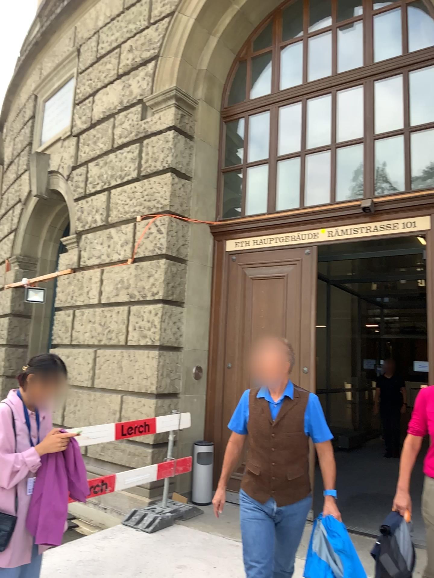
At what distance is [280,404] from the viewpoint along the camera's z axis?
269cm

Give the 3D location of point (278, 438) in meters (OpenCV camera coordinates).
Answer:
(0.33, 0.83, 2.64)

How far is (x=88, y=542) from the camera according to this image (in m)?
4.06

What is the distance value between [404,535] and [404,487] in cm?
25

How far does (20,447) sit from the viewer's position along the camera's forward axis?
7.33 feet

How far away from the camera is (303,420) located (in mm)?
2680

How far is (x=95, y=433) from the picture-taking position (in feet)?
13.3

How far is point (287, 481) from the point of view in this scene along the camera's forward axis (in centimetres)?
264

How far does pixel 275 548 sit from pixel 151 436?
6.97 ft

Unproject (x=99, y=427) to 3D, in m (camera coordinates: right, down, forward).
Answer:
(-1.03, 1.21, 4.17)

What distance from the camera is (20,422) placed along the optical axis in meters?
2.26

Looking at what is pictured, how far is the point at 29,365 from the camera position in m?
2.33

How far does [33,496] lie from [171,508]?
116 inches

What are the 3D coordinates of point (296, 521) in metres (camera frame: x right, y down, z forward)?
(0.43, 1.30, 2.68)

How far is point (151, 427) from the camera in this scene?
14.8ft

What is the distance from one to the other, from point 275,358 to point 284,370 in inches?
3.6
